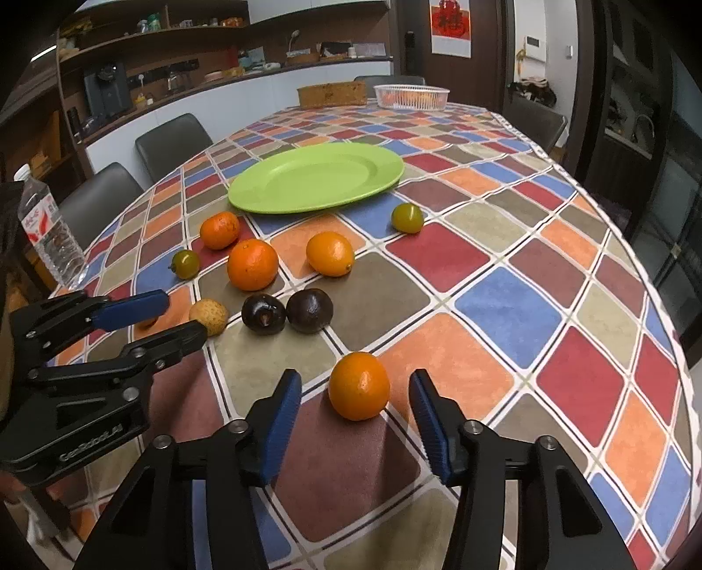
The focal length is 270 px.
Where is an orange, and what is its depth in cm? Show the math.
Position in the image: (359, 384)
Edges: (328, 393), (388, 378)
Span in pixels = sqrt((388 - 328)^2 + (393 - 378)^2) = 62 px
Physical span ≈ 2.9 cm
Distance from the camera = focal length * physical span / span in pixels = 270 * 2.9 / 62 = 12.6 cm
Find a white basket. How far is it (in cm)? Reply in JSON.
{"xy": [417, 97], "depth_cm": 65.6}
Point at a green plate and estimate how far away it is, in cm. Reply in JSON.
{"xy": [318, 176], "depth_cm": 31.6}
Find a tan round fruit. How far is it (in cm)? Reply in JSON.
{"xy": [205, 311], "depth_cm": 15.9}
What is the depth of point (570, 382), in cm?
12.6
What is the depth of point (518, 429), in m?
0.116
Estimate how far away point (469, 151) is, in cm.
38.9
